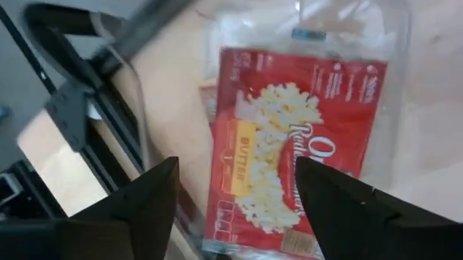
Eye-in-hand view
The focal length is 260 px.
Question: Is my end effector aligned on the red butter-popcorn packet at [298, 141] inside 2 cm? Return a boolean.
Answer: false

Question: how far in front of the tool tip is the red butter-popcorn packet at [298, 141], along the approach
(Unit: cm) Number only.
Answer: 6.2

